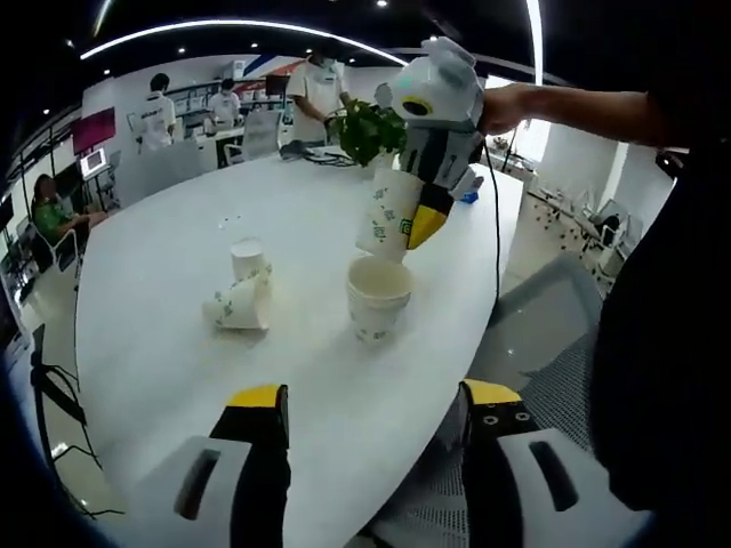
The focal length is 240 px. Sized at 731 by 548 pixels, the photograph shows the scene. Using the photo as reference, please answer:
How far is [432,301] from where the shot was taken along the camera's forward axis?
391 mm

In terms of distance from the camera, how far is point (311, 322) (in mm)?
328

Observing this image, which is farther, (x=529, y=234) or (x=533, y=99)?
(x=529, y=234)

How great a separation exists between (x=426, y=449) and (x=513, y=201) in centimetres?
114.4

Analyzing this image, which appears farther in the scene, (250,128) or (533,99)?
(250,128)

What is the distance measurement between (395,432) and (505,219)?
0.80 metres

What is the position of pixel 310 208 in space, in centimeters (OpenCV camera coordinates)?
(-16.3, -17.1, 61.3)

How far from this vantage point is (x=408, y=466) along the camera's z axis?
0.19 metres

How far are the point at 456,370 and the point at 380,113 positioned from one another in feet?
2.79

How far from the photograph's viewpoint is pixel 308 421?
0.719 ft

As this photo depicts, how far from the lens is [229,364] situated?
0.827 feet

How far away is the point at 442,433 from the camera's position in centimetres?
22.5

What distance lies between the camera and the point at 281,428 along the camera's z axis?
73mm

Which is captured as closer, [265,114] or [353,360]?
[353,360]

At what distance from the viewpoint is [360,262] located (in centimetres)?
27.9

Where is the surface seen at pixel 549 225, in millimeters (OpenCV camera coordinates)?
(3020, -800, 3206)

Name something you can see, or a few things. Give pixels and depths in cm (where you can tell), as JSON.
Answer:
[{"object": "upright empty cup", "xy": [377, 295]}, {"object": "green plant", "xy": [366, 128], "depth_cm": 72.4}, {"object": "smaller-looking cup", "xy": [246, 257], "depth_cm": 29.3}, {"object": "white table", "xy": [171, 228], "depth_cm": 47.5}]

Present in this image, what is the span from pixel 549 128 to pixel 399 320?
551.8cm
